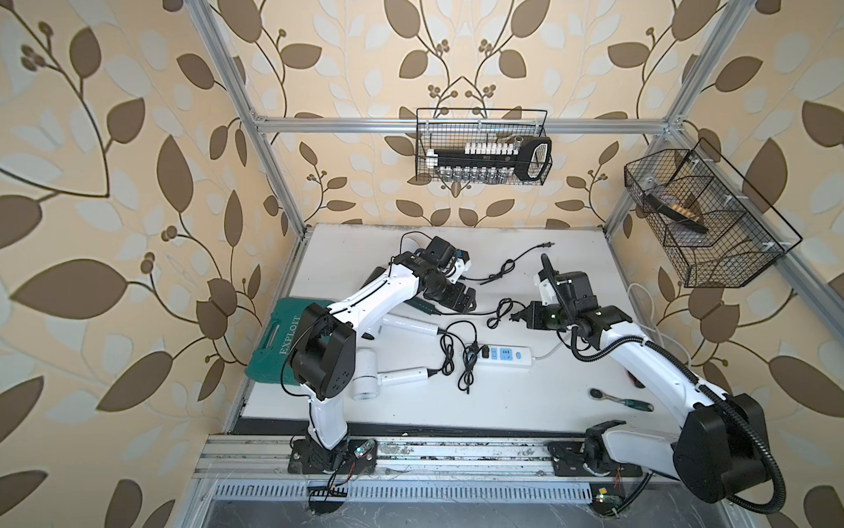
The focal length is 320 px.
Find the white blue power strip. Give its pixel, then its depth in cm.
(508, 355), 88.7 cm
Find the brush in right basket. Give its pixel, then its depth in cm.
(692, 220), 76.7 cm
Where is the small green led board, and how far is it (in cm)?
(368, 445), 76.0 cm
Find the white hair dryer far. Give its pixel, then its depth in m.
(508, 265), 1.112 m
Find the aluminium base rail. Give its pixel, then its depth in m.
(221, 456), 0.771 m
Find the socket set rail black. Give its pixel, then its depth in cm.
(528, 157), 85.2 cm
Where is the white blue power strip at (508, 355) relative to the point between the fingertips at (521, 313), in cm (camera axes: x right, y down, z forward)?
-2.7, 12.2, 2.9
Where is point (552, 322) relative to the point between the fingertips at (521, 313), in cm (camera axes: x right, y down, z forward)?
3.4, -0.1, -13.6
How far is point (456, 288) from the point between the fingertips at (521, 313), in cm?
20.5
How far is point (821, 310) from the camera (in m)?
0.546
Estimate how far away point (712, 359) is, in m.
0.806
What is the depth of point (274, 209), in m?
1.126
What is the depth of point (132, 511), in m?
0.608
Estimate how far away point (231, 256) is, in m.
0.876
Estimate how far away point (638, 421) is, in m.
0.662
